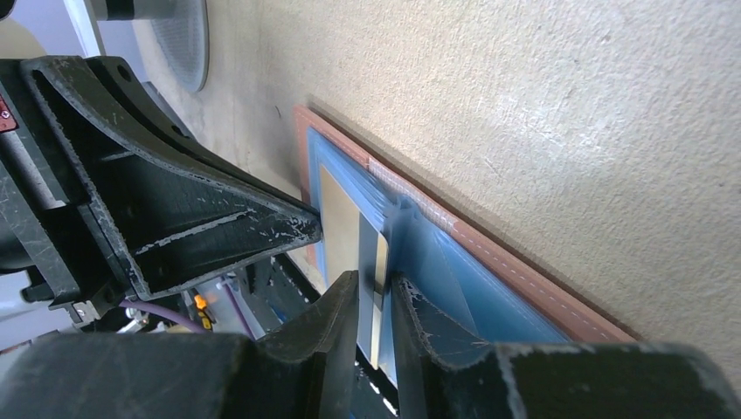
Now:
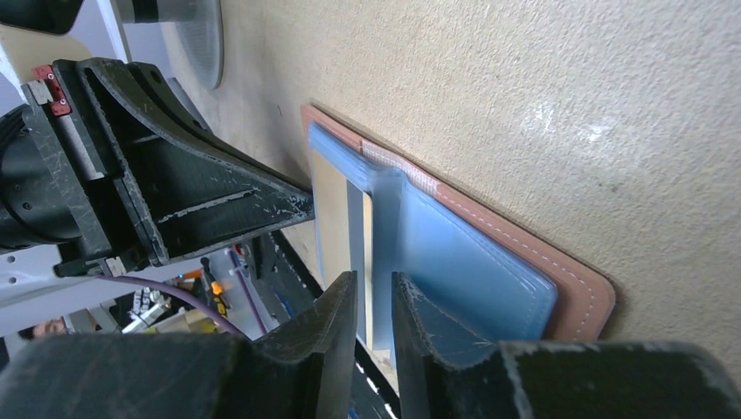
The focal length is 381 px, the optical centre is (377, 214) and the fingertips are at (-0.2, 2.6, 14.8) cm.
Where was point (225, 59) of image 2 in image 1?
[210, 58]
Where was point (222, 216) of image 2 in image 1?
[211, 242]
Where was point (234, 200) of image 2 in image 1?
[226, 223]
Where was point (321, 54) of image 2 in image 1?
[333, 46]
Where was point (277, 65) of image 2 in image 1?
[276, 62]
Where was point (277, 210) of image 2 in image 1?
[275, 233]
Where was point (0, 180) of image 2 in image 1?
out of view
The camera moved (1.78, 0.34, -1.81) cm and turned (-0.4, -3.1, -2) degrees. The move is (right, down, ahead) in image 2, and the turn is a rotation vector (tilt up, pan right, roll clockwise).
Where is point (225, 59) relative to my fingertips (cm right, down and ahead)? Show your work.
Match in image 1: (210, 58)
Lens distortion: small
With the camera's turn undone = (210, 58) rotated by (0.4, 3.1, 2) degrees = (239, 53)
Disparity in x = 239 − 225 = 14 px
Pixels from centre = 239 − 377 = -138 px
Depth = (focal length × move right − pixels from centre × move ahead) ÷ disparity = (381 × 1.78 − (-138) × (-1.81)) ÷ 14 = (678.18 − 249.78) ÷ 14 = 428.4 ÷ 14 = 30.6 cm
Right of the camera ≈ -12.4 cm
Down from the camera ≈ -12.6 cm
Offset = (right, down, depth) − fingertips = (-12.4, -12.6, 30.6) − (-0.2, 2.6, 14.8) = (-12.2, -15.2, 15.8) cm
Between the fingers? no
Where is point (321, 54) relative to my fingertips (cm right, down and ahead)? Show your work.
Match in image 1: (333, 46)
Lens distortion: small
With the camera's turn undone = (333, 46) rotated by (0.4, 3.1, 2) degrees = (360, 42)
Disparity in x = 360 − 321 = 39 px
Pixels from centre = 360 − 377 = -17 px
Depth = (focal length × move right − pixels from centre × move ahead) ÷ disparity = (381 × 1.78 − (-17) × (-1.81)) ÷ 39 = (678.18 − 30.77) ÷ 39 = 647.41 ÷ 39 = 16.6 cm
Right of the camera = (x − centre x) × depth ÷ focal length = (321 − 377) × 16.6 ÷ 381 = -2.4 cm
Down from the camera = (y − centre y) × depth ÷ focal length = (54 − 214) × 16.6 ÷ 381 = -7.0 cm
Offset = (right, down, depth) − fingertips = (-2.4, -7.0, 16.6) − (-0.2, 2.6, 14.8) = (-2.2, -9.6, 1.8) cm
Between the fingers? no
